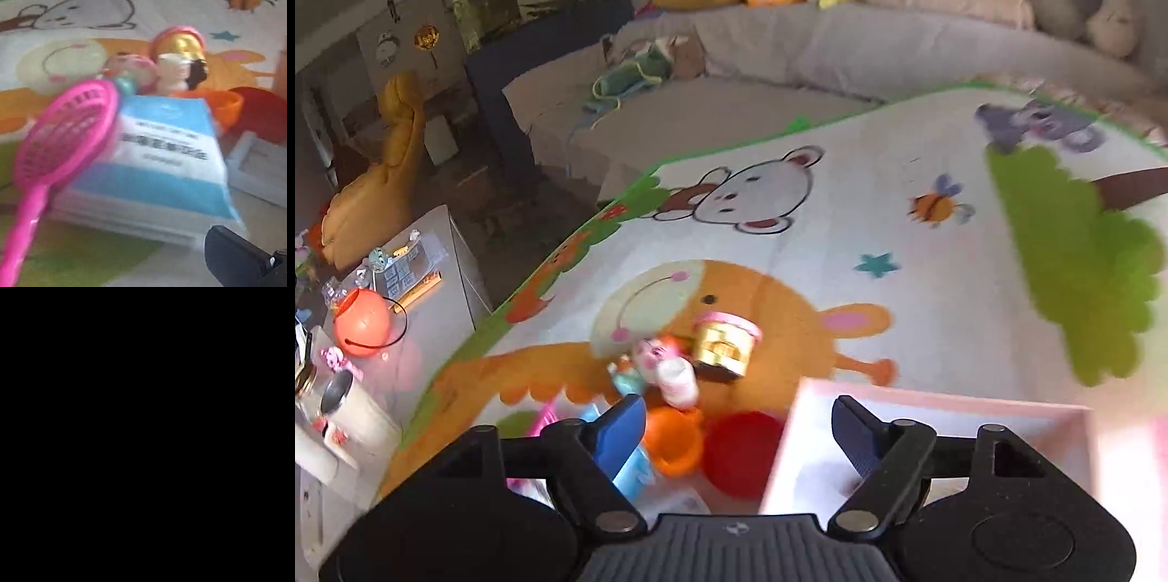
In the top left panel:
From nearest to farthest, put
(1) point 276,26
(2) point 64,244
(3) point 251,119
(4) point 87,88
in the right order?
(2) point 64,244, (4) point 87,88, (3) point 251,119, (1) point 276,26

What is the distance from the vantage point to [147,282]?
0.184m

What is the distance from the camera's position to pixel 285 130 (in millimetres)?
300

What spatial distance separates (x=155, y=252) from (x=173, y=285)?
22 millimetres

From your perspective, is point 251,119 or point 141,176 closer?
point 141,176

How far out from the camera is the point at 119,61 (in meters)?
0.327

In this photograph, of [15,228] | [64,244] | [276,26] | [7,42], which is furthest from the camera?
[276,26]

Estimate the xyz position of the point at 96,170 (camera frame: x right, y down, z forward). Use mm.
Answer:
(-24, 14, 200)

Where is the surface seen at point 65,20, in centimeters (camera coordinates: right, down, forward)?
(-12.4, -20.3, 61.5)

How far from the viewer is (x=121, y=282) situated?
183 mm

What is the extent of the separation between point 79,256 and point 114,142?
0.204ft

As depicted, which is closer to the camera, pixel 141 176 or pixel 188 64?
pixel 141 176

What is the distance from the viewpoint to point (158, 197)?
0.194 metres

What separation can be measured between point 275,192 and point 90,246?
0.119 m

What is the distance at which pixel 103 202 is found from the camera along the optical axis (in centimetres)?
19.6

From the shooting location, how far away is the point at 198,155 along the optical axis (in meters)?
0.207

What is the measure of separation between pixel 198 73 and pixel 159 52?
44 mm

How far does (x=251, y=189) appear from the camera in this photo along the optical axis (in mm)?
244

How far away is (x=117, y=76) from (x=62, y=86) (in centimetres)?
6.2

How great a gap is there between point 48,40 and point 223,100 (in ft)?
0.833

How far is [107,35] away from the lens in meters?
0.484

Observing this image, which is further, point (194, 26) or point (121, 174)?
point (194, 26)

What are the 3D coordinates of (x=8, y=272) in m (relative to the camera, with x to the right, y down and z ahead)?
(-0.059, 0.059, 0.163)
